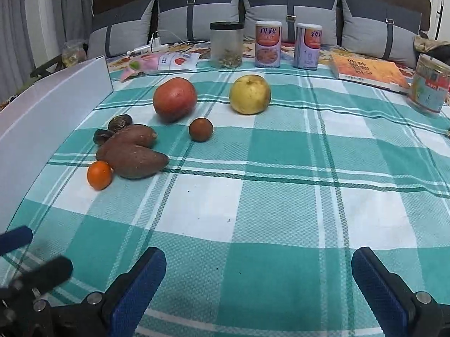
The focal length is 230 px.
Between the orange at (98, 172) and the jar at (226, 34), which is nearer the lens? Use a full sentence.
Answer: Between the jar at (226, 34) and the orange at (98, 172), the one that comes first in depth is the orange.
Can you tell whether the brownish-green round fruit at (201, 127) is broader than 2 inches? Reply YES or NO.
Answer: NO
